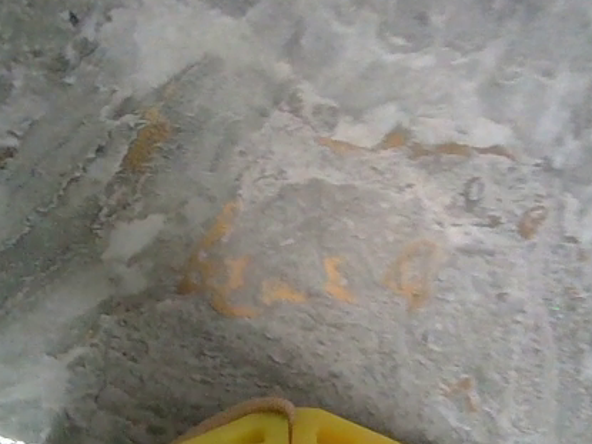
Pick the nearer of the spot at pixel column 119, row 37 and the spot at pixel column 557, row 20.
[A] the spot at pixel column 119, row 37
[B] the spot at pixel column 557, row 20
A
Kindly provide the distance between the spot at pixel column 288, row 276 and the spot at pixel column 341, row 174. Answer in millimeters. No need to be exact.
23 millimetres
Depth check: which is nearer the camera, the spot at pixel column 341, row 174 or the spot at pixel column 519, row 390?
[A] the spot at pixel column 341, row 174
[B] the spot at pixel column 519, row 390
A
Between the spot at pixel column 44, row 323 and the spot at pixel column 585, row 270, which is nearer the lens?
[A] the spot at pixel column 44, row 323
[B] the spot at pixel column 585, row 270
A
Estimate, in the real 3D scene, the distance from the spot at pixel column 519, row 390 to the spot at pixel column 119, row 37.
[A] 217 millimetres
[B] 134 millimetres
B
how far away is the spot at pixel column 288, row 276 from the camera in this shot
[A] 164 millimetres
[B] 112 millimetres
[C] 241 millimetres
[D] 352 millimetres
B
